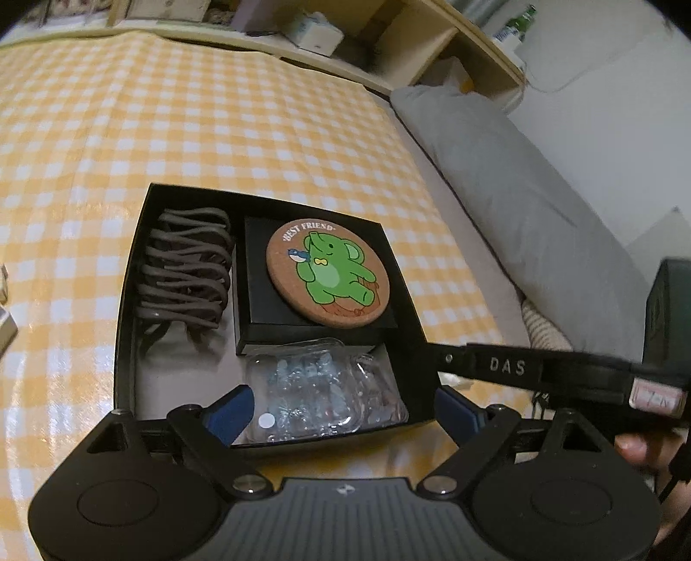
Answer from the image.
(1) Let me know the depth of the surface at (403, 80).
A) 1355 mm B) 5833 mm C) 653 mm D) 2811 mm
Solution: C)
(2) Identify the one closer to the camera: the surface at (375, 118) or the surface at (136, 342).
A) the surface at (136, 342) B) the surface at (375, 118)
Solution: A)
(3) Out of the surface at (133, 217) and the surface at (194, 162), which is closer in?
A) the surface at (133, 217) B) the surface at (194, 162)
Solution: A)
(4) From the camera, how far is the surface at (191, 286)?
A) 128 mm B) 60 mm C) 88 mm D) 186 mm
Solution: D)
